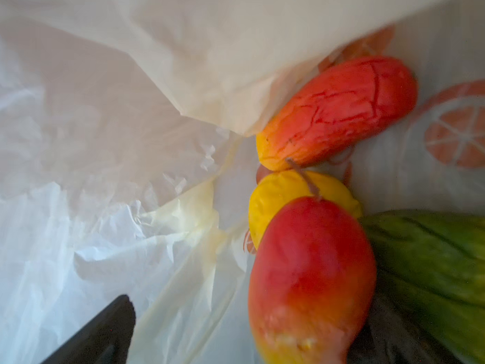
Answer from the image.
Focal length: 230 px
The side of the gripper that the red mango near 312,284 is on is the right.
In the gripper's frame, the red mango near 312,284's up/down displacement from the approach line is 0.6 inches up.
